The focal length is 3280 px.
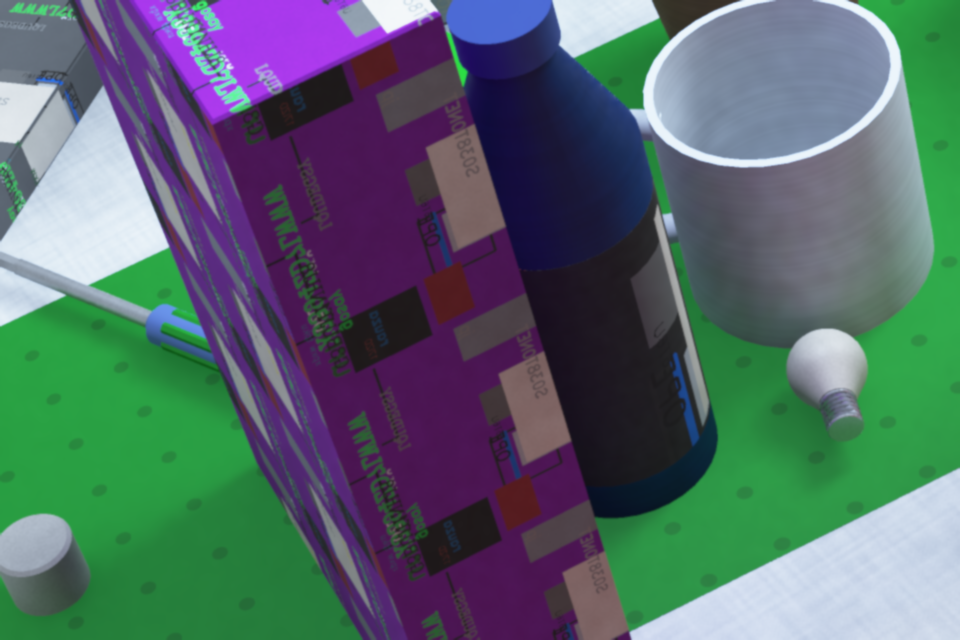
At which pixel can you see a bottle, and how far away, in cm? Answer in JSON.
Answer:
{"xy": [589, 256], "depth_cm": 94.0}

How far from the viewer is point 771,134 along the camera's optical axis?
108.9 centimetres

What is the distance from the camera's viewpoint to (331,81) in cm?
75.5

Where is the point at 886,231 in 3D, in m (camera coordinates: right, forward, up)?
(0.128, 1.028, 0.028)

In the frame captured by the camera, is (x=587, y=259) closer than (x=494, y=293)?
No

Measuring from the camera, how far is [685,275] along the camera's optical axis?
108.6cm

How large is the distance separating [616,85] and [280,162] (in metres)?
0.414

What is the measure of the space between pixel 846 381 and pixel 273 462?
0.585ft

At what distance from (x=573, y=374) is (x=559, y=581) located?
101 millimetres

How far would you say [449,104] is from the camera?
0.773 meters

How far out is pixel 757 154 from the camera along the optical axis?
1.093 meters

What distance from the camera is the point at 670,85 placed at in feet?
3.439

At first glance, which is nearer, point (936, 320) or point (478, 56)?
point (478, 56)

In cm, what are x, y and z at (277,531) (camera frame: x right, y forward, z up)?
(-6.5, 104.6, -6.7)

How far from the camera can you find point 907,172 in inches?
40.47

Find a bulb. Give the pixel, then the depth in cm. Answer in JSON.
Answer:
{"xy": [830, 379], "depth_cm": 100.9}

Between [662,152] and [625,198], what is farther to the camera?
[662,152]

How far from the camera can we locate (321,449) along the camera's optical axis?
85.5cm

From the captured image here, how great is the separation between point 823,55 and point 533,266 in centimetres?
16.9
